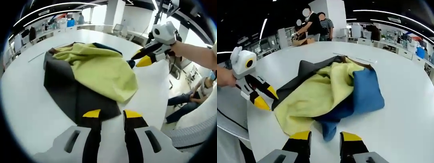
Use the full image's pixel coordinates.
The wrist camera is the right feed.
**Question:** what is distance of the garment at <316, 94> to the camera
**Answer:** 199mm

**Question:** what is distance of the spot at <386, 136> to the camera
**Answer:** 100mm

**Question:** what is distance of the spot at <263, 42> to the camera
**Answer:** 4115mm

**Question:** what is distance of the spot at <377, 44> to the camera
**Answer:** 2071mm

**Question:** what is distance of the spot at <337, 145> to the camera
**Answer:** 103mm

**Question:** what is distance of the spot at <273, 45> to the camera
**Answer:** 4634mm

